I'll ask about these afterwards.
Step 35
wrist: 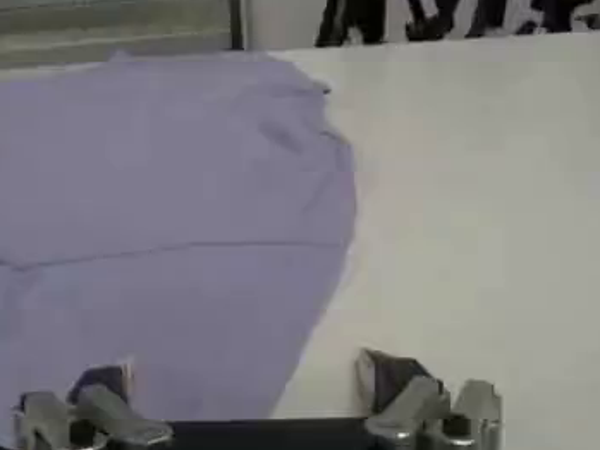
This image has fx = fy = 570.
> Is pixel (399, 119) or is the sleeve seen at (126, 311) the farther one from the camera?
pixel (399, 119)
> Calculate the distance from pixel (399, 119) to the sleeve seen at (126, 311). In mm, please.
approx. 285 millimetres
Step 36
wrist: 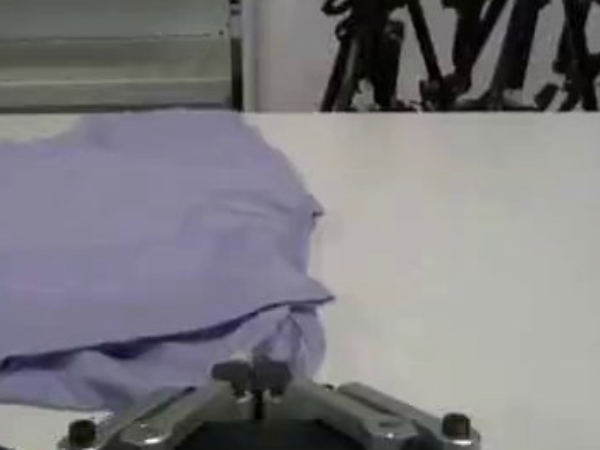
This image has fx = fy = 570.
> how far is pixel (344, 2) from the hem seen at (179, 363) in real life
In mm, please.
approx. 1094 millimetres
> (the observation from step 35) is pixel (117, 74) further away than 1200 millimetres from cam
no
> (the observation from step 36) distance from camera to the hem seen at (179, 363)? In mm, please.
approx. 247 millimetres
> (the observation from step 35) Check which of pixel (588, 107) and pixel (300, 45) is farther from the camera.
pixel (300, 45)
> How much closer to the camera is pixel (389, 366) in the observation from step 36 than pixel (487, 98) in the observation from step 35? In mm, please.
245 millimetres
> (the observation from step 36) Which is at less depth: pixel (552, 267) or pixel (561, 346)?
pixel (561, 346)
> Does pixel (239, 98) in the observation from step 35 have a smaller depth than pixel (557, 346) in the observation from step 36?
no
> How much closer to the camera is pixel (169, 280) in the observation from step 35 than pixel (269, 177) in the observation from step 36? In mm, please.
129 millimetres
